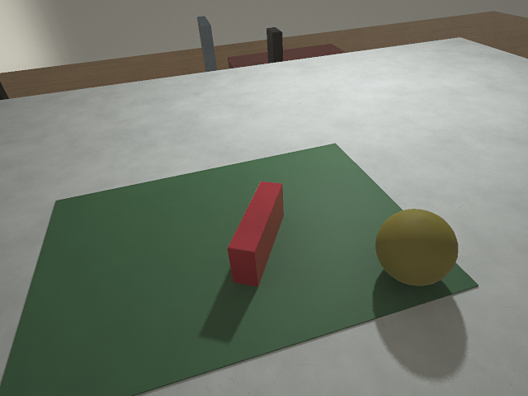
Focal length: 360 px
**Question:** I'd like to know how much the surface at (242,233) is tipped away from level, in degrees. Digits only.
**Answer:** 0

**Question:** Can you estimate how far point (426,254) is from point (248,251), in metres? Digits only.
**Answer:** 0.142

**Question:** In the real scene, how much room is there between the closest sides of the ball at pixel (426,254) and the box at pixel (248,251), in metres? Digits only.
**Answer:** 0.099

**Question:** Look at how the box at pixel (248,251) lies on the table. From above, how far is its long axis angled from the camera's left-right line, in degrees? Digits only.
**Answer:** 75

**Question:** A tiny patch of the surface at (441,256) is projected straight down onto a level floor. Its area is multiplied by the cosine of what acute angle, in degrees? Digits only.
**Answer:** 62

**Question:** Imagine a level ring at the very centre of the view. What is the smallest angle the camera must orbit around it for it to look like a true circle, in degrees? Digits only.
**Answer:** 53

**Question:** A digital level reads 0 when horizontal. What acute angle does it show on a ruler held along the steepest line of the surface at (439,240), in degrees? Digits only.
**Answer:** 38

